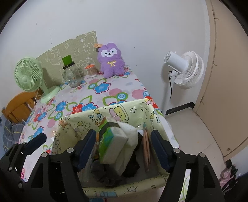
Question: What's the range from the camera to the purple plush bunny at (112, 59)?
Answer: 0.462 m

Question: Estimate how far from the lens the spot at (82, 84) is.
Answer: 0.499 m

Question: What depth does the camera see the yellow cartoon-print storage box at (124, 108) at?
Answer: 0.186 m

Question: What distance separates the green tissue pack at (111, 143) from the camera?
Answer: 0.116 m

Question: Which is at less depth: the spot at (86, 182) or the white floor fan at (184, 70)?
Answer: the spot at (86, 182)

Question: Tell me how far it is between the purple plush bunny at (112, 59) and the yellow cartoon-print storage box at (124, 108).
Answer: 0.379 m

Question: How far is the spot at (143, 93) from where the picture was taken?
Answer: 0.360 m

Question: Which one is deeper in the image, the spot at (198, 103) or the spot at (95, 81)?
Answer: the spot at (198, 103)

